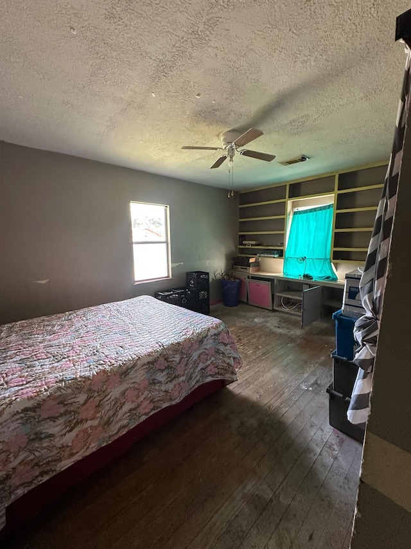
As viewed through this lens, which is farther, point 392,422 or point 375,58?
point 375,58

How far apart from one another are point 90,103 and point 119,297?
100 inches

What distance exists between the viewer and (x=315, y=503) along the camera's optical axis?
4.13 feet

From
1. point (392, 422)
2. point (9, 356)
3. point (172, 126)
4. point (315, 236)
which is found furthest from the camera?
point (315, 236)

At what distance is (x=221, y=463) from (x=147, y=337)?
105 centimetres

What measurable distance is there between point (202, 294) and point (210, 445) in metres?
2.91

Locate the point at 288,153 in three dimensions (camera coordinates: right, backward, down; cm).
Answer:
(111, -290, -162)

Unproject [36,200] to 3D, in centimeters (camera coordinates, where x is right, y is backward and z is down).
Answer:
(-211, -269, -93)

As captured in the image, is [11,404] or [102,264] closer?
[11,404]

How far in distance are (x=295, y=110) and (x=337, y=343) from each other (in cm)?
204

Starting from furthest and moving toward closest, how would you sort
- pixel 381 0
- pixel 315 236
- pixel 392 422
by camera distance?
pixel 315 236, pixel 381 0, pixel 392 422

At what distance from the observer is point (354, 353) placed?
1672mm

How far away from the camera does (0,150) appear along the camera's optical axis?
243 cm

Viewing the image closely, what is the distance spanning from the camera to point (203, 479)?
1.38m

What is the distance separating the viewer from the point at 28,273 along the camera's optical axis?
8.88ft

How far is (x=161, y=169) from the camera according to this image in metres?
3.49

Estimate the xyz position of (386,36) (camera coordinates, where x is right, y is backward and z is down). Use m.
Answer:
(1.01, -1.20, -1.32)

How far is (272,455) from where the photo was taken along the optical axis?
5.04 ft

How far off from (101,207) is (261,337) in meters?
3.13

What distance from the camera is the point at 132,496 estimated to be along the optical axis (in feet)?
4.25

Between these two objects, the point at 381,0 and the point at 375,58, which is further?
the point at 375,58

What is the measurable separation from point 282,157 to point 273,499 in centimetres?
353

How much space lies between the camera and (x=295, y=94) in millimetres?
1688
